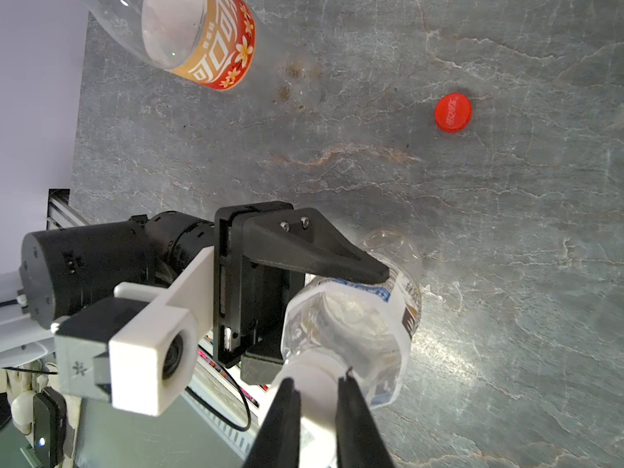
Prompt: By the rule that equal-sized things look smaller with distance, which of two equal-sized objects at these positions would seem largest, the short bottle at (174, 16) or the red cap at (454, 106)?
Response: The short bottle

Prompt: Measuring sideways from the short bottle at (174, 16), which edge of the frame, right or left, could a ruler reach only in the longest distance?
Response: Right

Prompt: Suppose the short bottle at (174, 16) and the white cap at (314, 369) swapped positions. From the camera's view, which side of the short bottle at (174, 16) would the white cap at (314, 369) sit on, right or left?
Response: Left

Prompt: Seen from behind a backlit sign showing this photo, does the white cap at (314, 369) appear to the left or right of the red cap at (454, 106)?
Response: Right

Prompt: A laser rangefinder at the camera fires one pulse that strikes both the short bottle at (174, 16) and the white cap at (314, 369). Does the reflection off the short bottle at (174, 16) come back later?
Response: Yes

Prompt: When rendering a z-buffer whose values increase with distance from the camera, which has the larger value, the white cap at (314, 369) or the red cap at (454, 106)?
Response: The red cap

